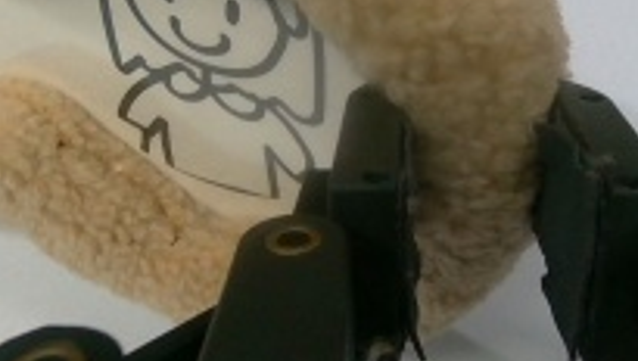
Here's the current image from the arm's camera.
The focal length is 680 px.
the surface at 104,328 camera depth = 172 mm
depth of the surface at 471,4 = 83 mm
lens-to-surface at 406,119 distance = 93 mm
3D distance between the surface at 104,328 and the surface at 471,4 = 127 mm
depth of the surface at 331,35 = 90 mm
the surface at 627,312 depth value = 78 mm
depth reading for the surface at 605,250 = 75 mm
